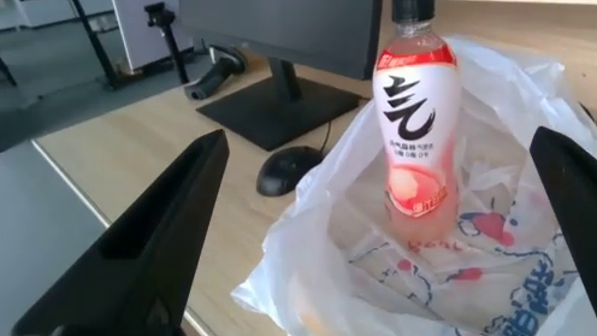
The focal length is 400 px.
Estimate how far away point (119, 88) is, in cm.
346.2
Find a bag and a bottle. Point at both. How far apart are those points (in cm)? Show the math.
Bag: at (477, 293), depth ≈ 30.4 cm
Bottle: at (418, 88), depth ≈ 27.6 cm
Offset across the image ≈ 16.1 cm
Depth offset = 30.4 - 27.6 = 2.8 cm
Straight-line distance = √(offset across the image² + depth offset²) = √(16.1² + 2.8²) = 16.3 cm
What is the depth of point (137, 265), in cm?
7.3
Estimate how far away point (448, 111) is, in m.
0.291
